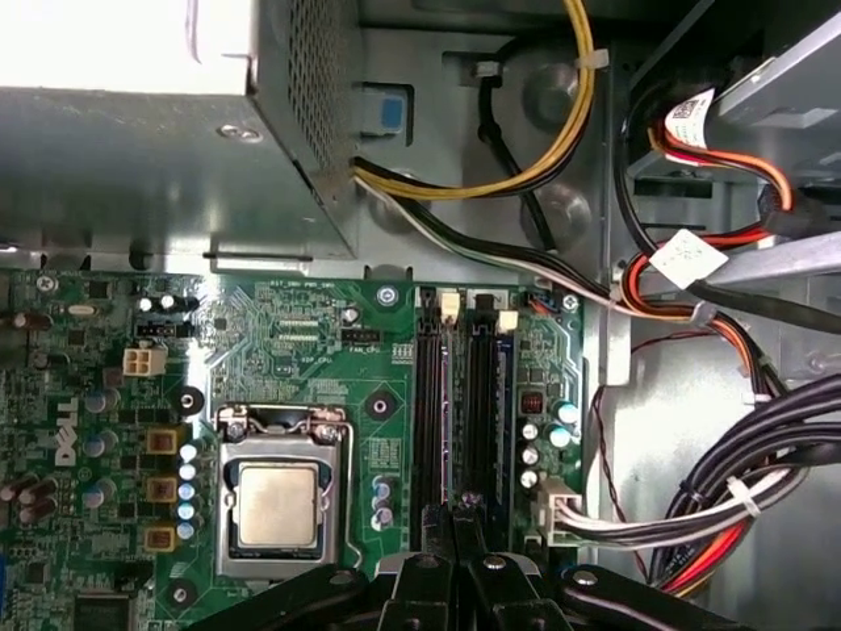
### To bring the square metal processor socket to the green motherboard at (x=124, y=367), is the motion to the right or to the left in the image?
left

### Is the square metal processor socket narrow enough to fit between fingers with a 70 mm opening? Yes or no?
yes

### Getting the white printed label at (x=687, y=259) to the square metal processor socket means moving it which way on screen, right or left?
left

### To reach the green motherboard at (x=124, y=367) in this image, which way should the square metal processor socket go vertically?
up

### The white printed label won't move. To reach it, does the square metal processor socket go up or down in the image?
up

